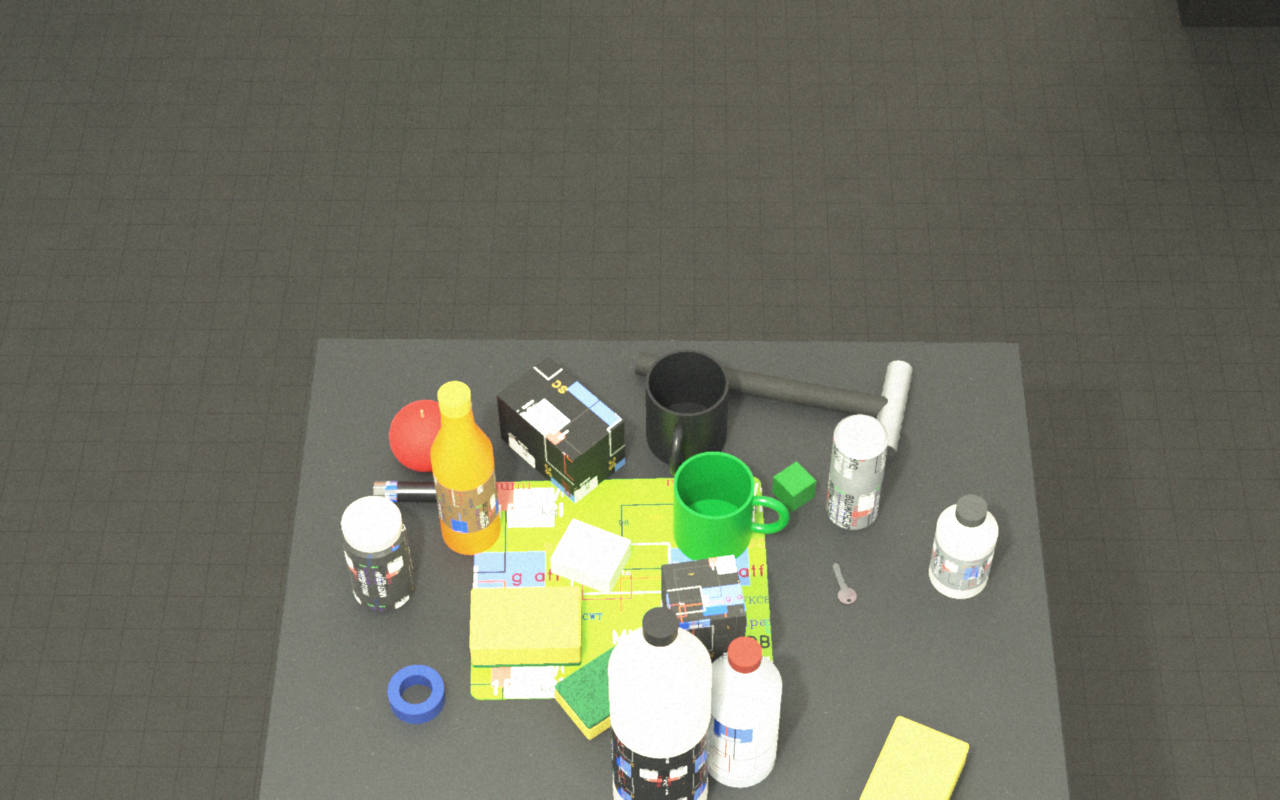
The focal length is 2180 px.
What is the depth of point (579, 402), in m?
2.216
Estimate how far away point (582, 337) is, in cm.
342.2
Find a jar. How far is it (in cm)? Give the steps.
Location: (377, 553)
Opposite edges: (347, 559), (408, 547)
Span in the image = sqrt((408 - 347)^2 + (559 - 547)^2) = 62 px
Actual span: about 6.0 cm
Distance = focal length * actual span / span in the image = 2180 * 6.0 / 62 = 211.0 cm
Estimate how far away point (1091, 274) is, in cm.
348.9
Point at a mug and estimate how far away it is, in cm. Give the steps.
Location: (686, 394)
Opposite edges: (686, 349), (688, 458)
Span in the image = sqrt((688 - 686)^2 + (458 - 349)^2) = 109 px
Actual span: about 11.2 cm
Distance = focal length * actual span / span in the image = 2180 * 11.2 / 109 = 224.0 cm
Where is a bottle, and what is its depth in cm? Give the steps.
Location: (743, 715)
Opposite edges: (710, 711), (779, 713)
Span in the image = sqrt((779 - 710)^2 + (713 - 711)^2) = 69 px
Actual span: about 6.2 cm
Distance = focal length * actual span / span in the image = 2180 * 6.2 / 69 = 195.9 cm
